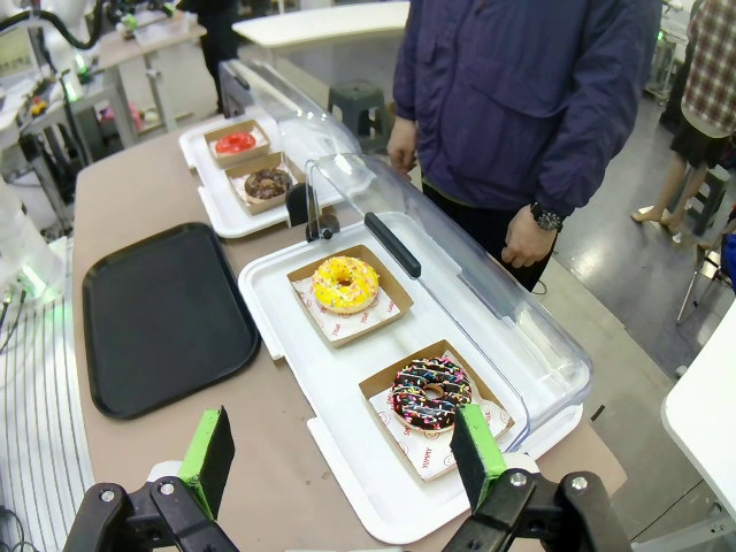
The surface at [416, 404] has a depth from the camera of 0.458 metres.
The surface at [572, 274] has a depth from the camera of 1.776 metres.
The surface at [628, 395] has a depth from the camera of 1.352 metres.
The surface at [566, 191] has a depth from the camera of 0.547 metres.
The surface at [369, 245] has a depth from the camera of 0.674 metres.
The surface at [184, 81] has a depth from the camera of 2.907 metres.
